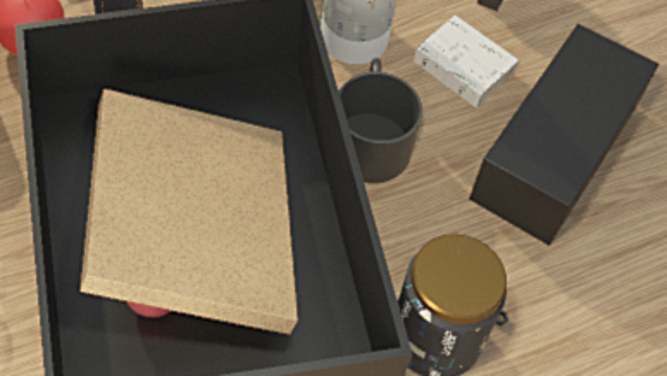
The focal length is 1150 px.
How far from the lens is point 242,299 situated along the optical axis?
100.3 cm

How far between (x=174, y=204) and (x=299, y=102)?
234mm

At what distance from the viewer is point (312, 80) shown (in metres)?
1.179

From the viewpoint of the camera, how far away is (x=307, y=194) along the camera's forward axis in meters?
1.173

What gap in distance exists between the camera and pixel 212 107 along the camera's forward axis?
121.6 centimetres

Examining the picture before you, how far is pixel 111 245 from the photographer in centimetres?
98.5

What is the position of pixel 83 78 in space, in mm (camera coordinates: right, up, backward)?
(-265, 115, -1194)

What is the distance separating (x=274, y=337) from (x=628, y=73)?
17.43 inches

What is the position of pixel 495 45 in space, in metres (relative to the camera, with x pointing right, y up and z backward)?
(0.174, 0.154, -1.262)

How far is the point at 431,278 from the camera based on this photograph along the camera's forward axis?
99.0 centimetres

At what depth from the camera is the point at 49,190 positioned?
3.763 feet

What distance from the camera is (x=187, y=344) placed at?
1.079 m

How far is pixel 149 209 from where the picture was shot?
1.034 meters

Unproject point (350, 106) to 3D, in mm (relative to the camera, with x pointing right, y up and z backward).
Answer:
(18, 85, -1203)
